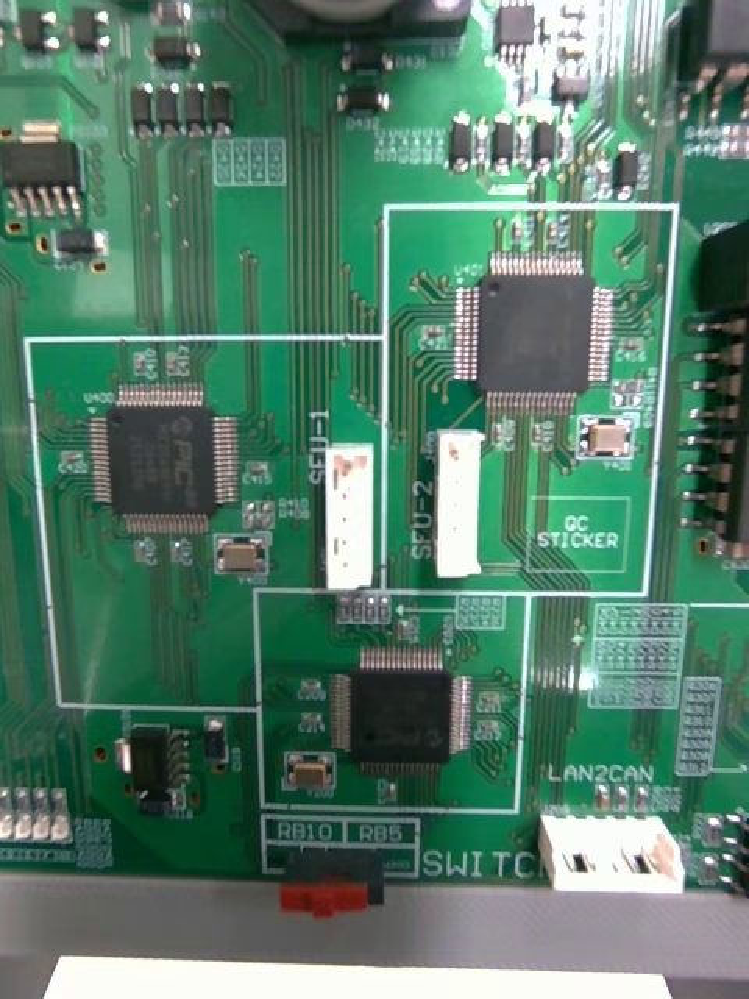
<question>Estimate the physical length of the small white connector near (570, 854) from the picture.</question>
<answer>13 mm</answer>
<question>How far back from the lens is the small white connector near (570, 854)?</question>
<answer>59 mm</answer>
